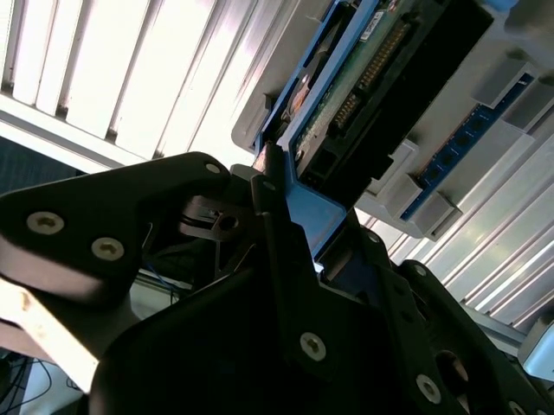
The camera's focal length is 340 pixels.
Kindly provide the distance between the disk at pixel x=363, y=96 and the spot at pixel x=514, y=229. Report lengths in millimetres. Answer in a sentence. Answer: The distance separating the disk at pixel x=363, y=96 and the spot at pixel x=514, y=229 is roughly 307 mm.
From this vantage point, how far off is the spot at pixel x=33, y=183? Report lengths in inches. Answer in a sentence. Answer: The spot at pixel x=33, y=183 is at a depth of 47.3 in.
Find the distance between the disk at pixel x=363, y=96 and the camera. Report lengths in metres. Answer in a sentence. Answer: Seen from the camera, the disk at pixel x=363, y=96 lies at a depth of 0.111 m.
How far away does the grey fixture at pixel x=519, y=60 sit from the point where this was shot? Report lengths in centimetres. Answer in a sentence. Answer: From the viewpoint of this photo, the grey fixture at pixel x=519, y=60 is 23.3 cm away.
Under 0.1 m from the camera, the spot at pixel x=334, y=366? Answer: Yes.
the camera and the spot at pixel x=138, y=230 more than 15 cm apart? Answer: No.
